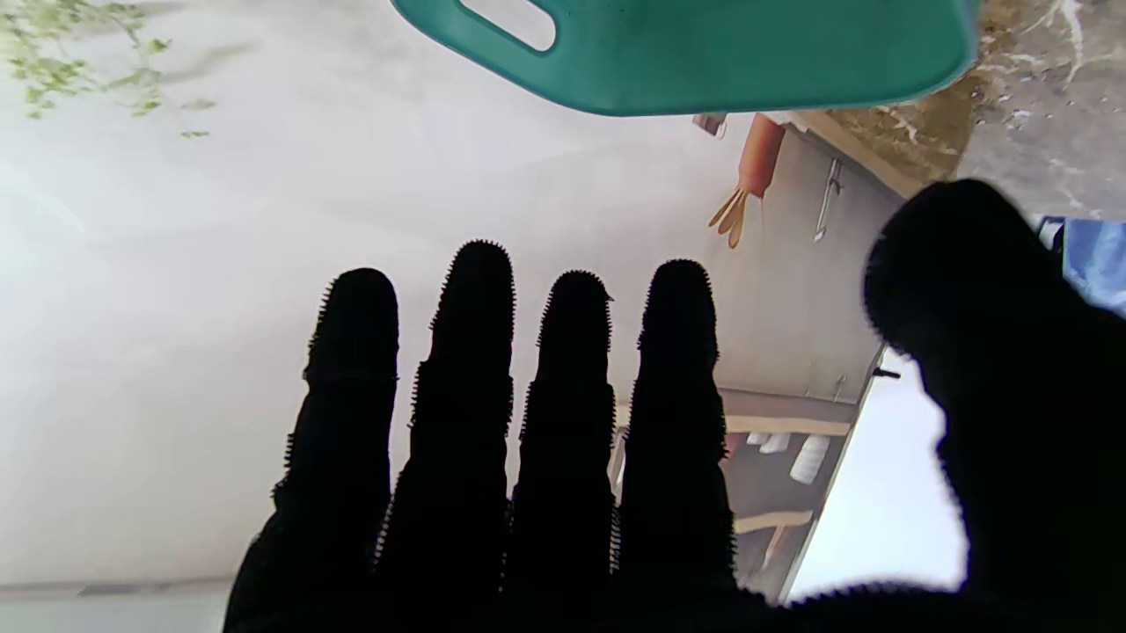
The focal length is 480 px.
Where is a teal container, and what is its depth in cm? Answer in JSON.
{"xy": [647, 55], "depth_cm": 30.2}
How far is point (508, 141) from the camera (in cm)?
48.8
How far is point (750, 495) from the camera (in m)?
0.870
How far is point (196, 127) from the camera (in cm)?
35.7
